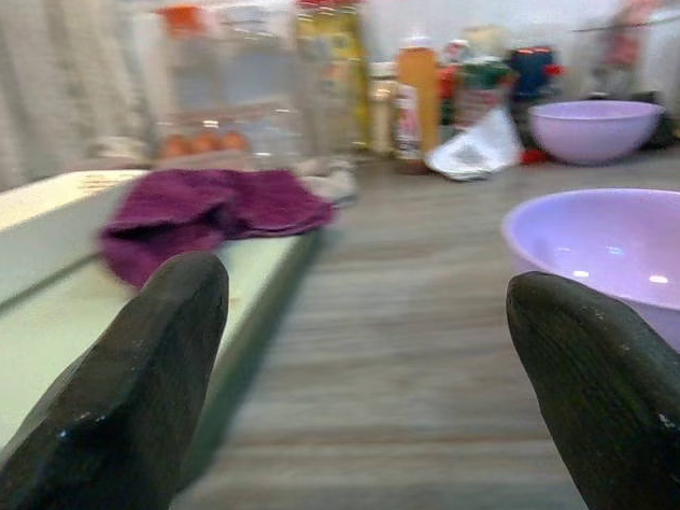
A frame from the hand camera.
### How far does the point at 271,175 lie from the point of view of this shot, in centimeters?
40.5

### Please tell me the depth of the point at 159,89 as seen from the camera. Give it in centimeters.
73.8

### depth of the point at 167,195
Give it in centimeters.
32.5

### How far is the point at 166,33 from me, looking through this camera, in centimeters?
66.0

